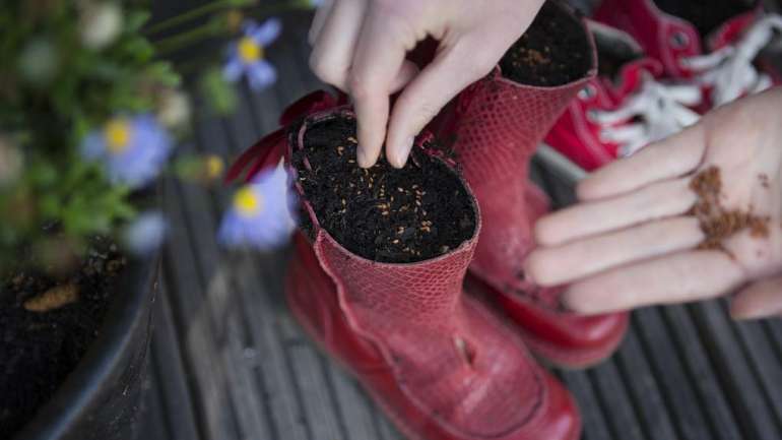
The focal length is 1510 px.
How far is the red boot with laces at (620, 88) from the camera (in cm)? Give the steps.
Edge pixels: (629, 33), (581, 168)
Physical size ≈ 6.6 cm
Apparent size = √((629 − 581)² + (168 − 33)²) = 143 px
Distance from the camera = focal length × physical size / apparent size = 1510 × 6.6 / 143 = 69.7 cm
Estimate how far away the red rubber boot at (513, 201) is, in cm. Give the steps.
Edge pixels: (542, 6), (583, 367)
Physical size ≈ 15.0 cm
Apparent size = √((583 − 542)² + (367 − 6)²) = 363 px
Distance from the camera = focal length × physical size / apparent size = 1510 × 15.0 / 363 = 62.4 cm
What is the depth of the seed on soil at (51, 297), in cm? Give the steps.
Edge pixels: (24, 308), (78, 287)
Physical size ≈ 2.1 cm
Apparent size = √((78 − 24)² + (308 − 287)²) = 58 px
Distance from the camera = focal length × physical size / apparent size = 1510 × 2.1 / 58 = 54.7 cm
